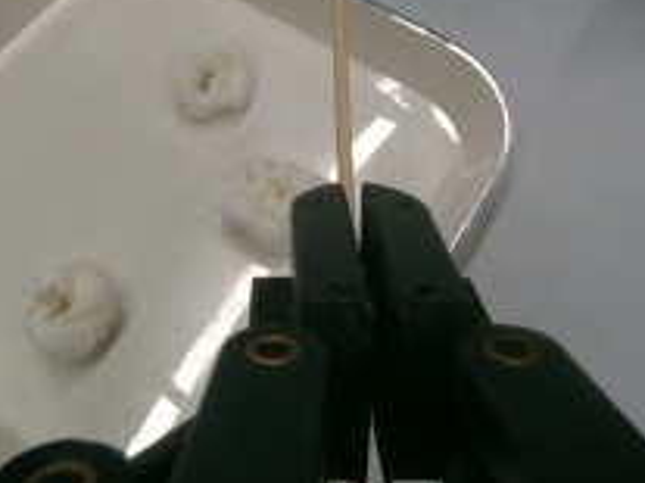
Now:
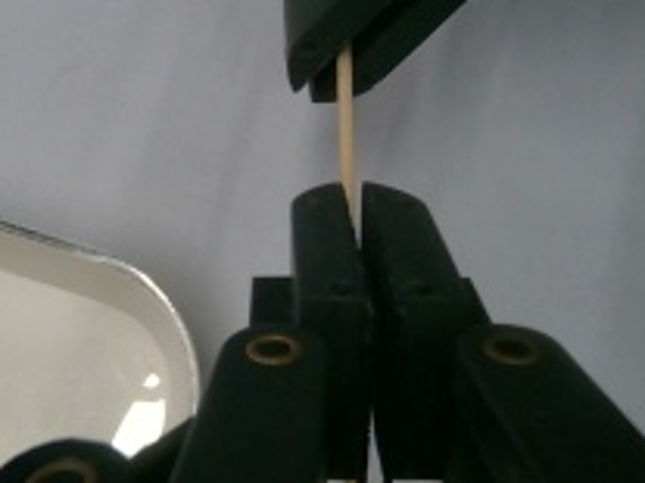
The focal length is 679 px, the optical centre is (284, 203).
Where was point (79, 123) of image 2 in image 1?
out of view
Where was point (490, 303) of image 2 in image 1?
out of view
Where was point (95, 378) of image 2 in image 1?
[403, 139]
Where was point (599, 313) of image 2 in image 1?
out of view
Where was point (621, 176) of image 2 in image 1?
out of view
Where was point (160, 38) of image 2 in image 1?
out of view
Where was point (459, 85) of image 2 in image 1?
out of view
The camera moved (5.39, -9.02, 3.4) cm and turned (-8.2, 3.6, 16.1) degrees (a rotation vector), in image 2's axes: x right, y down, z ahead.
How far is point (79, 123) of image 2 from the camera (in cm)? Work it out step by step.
Match in image 1: out of view, so can't triangulate
Depth by eye ≈ 17.3 cm
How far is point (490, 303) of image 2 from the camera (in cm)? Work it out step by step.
Match in image 1: out of view, so can't triangulate
Depth by eye ≈ 15.4 cm
